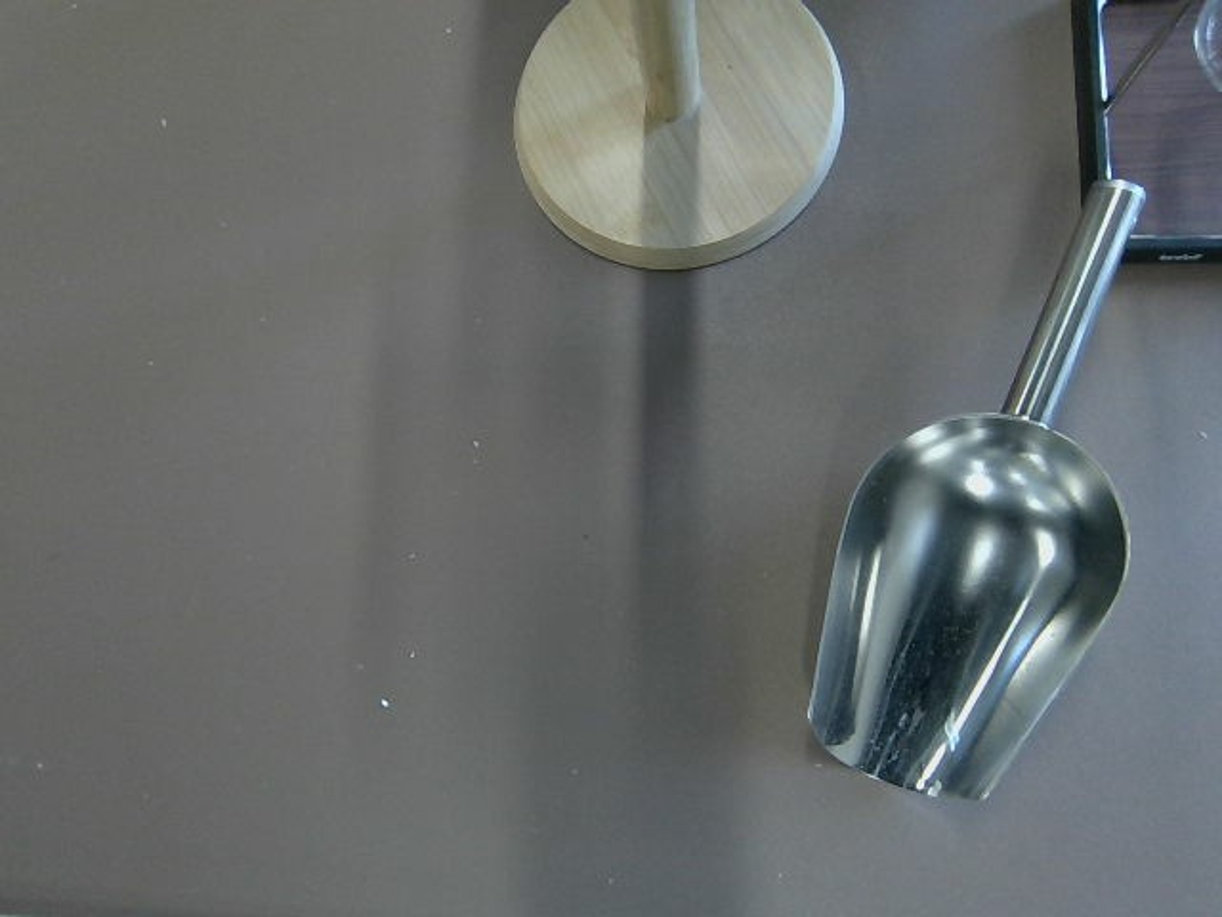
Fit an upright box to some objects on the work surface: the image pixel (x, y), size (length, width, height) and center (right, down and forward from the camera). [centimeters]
- metal scoop: [980, 558], [23.0, 9.3, 5.6], [14.6, 1.4, 33.6] cm

